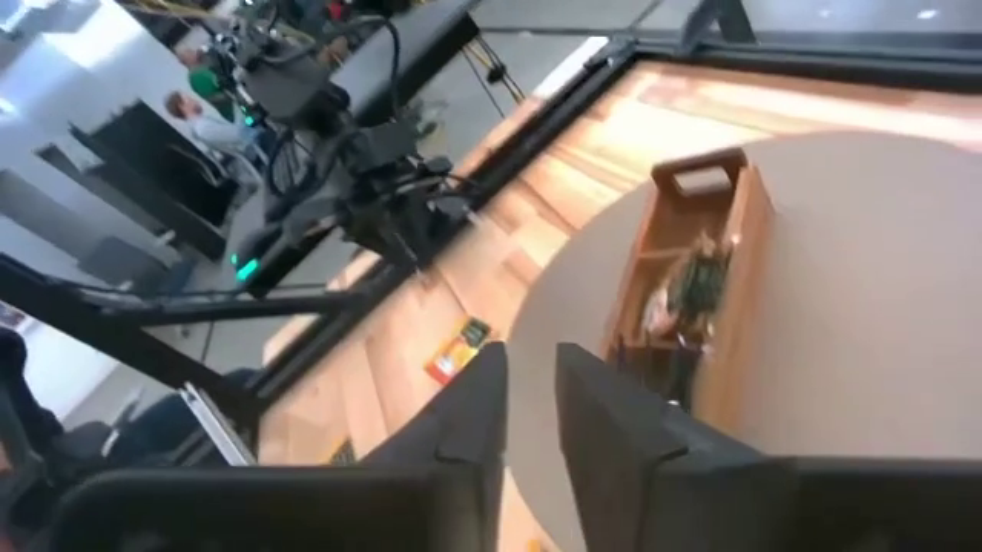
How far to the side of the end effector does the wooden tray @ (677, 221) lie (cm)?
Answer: right by 15
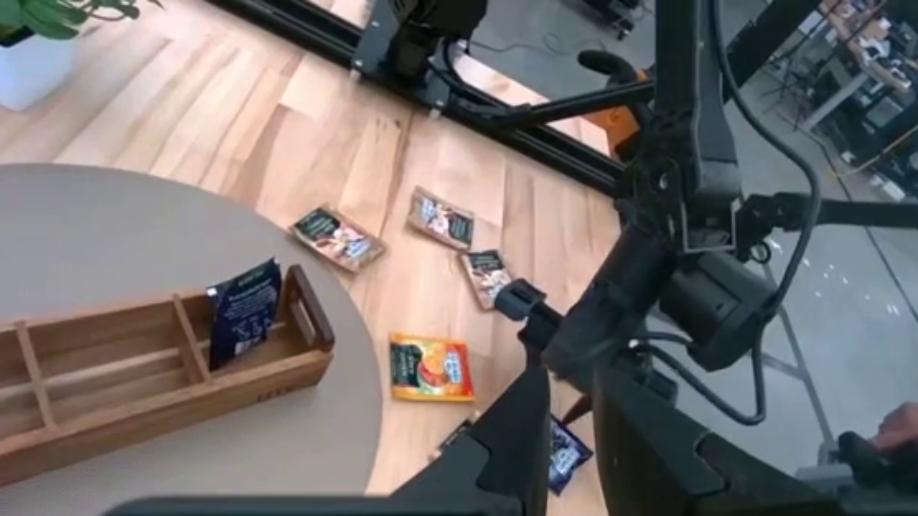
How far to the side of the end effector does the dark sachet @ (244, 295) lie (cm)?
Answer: left by 20
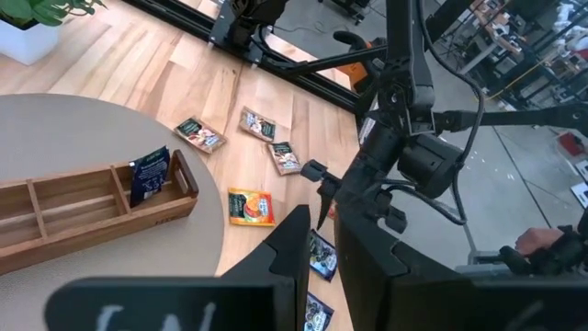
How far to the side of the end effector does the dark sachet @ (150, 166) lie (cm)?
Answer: left by 19
